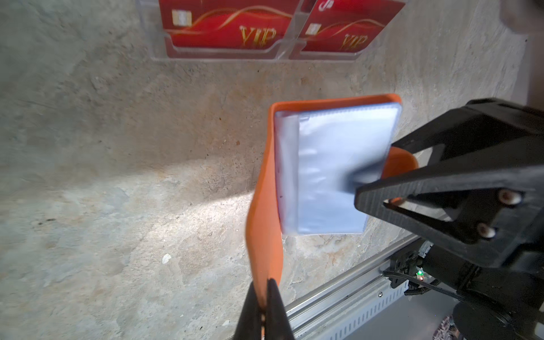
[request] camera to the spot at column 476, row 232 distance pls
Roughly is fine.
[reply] 11 cm.
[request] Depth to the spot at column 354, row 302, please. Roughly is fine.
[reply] 33 cm.
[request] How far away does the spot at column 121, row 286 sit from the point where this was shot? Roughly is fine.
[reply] 16 cm.
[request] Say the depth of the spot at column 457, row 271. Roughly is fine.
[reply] 32 cm.
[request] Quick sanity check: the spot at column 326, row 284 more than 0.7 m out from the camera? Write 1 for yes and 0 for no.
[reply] 0
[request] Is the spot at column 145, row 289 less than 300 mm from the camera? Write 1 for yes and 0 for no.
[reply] 1
